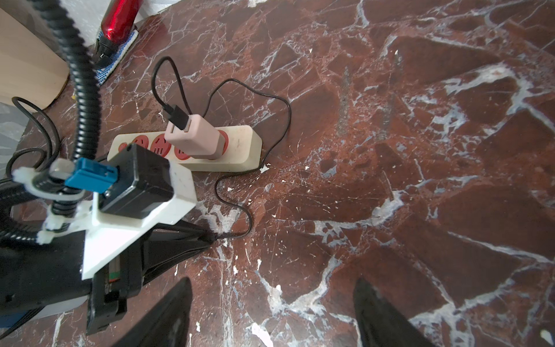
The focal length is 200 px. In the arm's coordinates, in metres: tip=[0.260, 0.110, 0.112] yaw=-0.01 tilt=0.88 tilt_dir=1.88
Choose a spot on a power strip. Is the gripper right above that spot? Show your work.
Power strip: pixel (240, 159)
Where the gripper would land: (311, 270)
Error right in the image ≈ -0.068 m
Error up in the image ≈ 0.105 m
Image right, in the arm's axes = (cos(yaw), sin(yaw)) = (cos(-0.01), sin(-0.01)) = (1.000, -0.010)
Image up, in the arm's axes = (-sin(yaw), cos(yaw)) = (0.010, 1.000)
Move = error right * image right + error up * image up = -0.068 * (1.000, -0.010) + 0.105 * (0.010, 1.000) = (-0.067, 0.106) m
Goal = tip + move = (0.260, 0.110) + (-0.067, 0.106) = (0.193, 0.216) m
Distance to move = sqrt((-0.067)^2 + 0.106^2) = 0.125 m
Lined up (within 0.02 m)? 0.125 >= 0.02, so no
